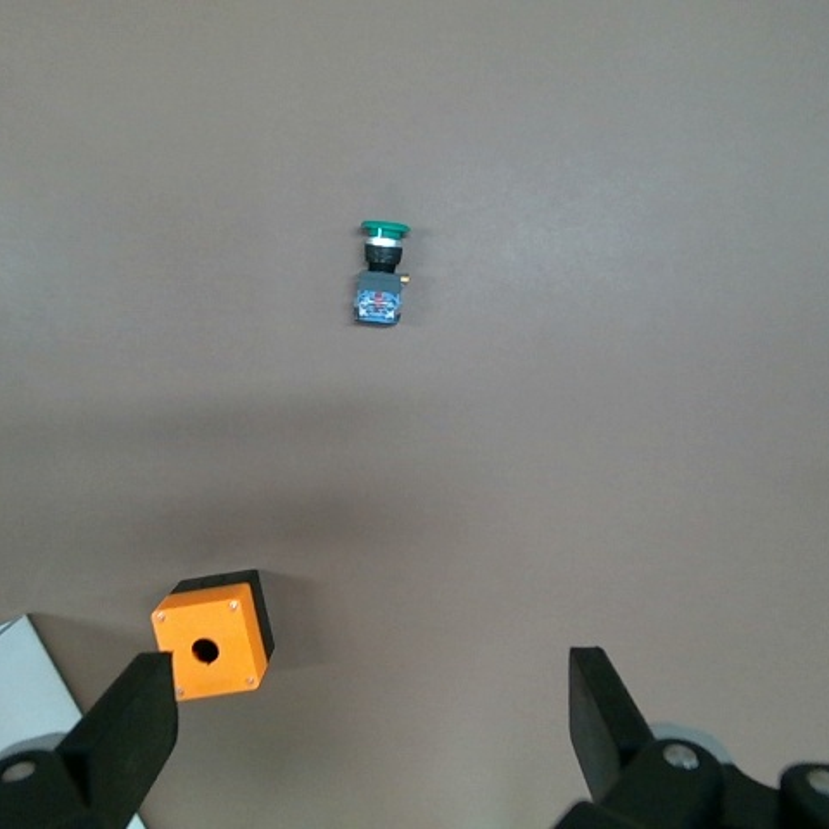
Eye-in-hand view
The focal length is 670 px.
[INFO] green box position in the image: Can't see any green box
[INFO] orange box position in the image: column 213, row 632
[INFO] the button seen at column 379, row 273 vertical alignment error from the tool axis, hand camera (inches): up 5.1
